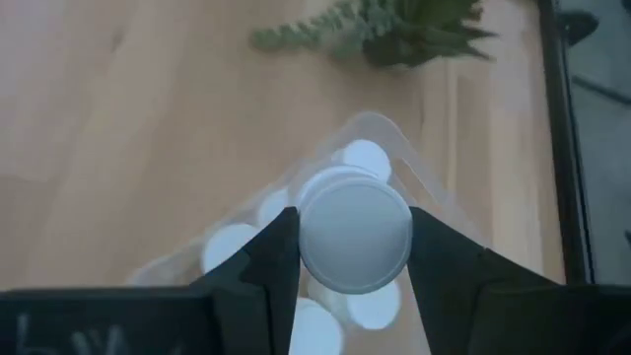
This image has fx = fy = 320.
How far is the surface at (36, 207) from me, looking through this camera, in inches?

8.1 inches.

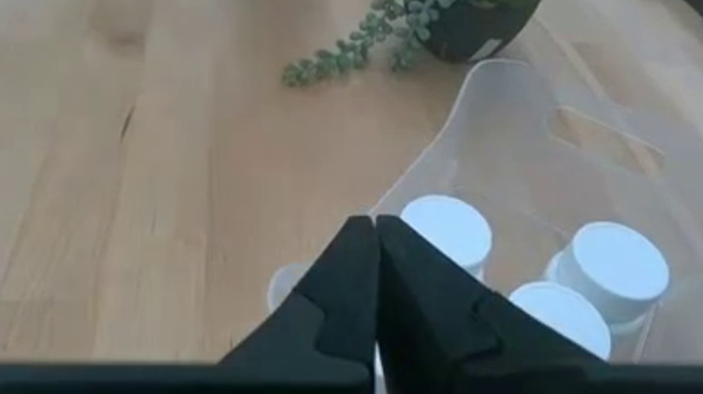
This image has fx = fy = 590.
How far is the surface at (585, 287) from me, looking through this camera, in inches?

9.0 inches.

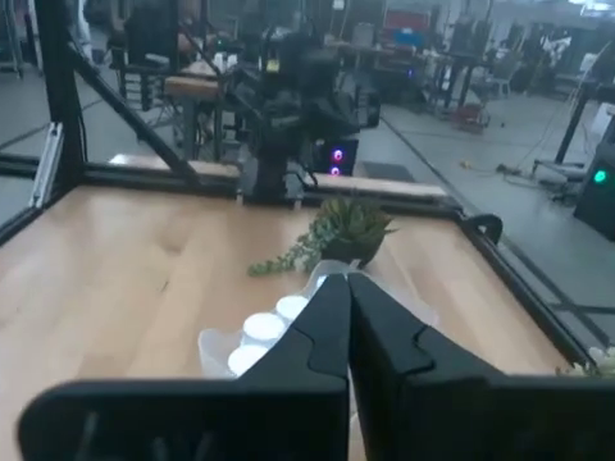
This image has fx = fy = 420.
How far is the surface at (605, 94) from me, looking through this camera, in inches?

135.1 inches.

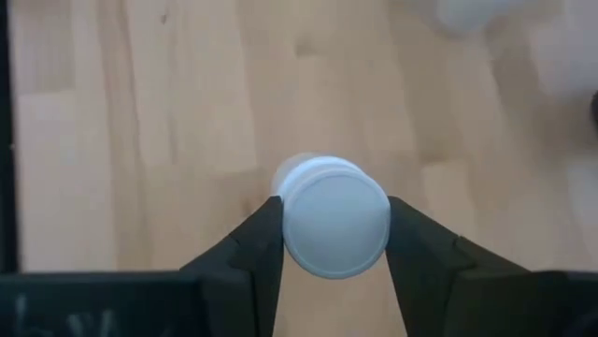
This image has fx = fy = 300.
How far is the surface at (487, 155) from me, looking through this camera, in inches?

10.9 inches.

